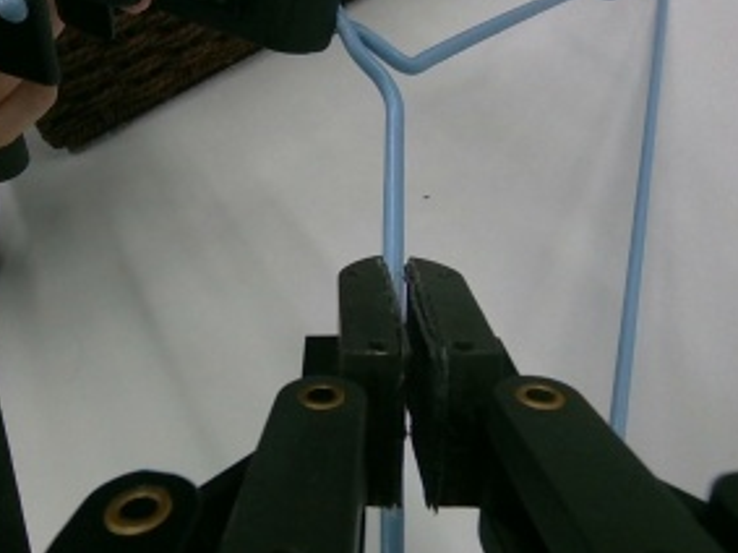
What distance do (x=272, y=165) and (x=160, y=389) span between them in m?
0.113

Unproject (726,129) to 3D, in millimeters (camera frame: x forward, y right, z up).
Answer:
(227, 141, 58)

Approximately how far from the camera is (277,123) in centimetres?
27.7

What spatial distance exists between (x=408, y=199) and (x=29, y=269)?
0.580 feet

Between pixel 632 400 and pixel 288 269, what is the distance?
132 mm

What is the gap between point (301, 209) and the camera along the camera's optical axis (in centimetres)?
24.5

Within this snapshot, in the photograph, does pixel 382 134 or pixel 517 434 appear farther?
pixel 382 134

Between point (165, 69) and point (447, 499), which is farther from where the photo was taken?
point (165, 69)

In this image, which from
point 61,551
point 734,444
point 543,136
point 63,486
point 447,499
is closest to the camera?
point 61,551

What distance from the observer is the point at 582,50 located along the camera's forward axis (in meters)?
0.265

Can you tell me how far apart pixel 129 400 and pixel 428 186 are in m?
0.146

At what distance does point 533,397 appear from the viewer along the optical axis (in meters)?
0.074

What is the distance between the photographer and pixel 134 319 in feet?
0.756

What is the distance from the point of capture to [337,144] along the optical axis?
26.2 cm

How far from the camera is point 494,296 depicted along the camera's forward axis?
0.682ft

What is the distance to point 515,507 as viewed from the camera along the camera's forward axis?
68mm

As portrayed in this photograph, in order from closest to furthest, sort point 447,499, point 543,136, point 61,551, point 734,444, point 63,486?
point 61,551, point 447,499, point 734,444, point 63,486, point 543,136

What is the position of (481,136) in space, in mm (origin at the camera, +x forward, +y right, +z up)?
(249, 49, 61)

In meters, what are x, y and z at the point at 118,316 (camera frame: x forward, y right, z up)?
(0.233, -0.105, -0.017)

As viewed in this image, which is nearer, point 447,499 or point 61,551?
point 61,551

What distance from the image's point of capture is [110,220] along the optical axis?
0.263 metres
